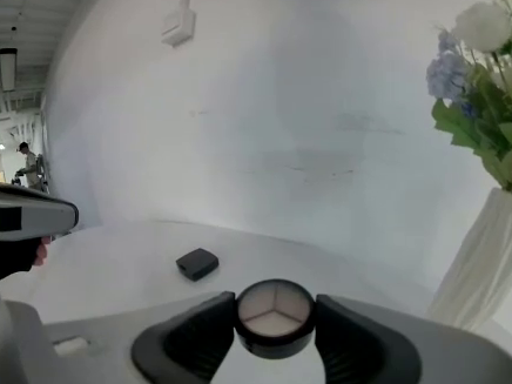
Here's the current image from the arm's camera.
Query: Would you say the small dark compact is wider than 0.05 m?
Result: yes
Query: I'd like the distance from the camera to the small round pot.
Result: 0.092 m
Query: How far is the small dark compact located at column 197, row 263 away from the small round pot located at column 274, row 315?
Result: 0.269 m
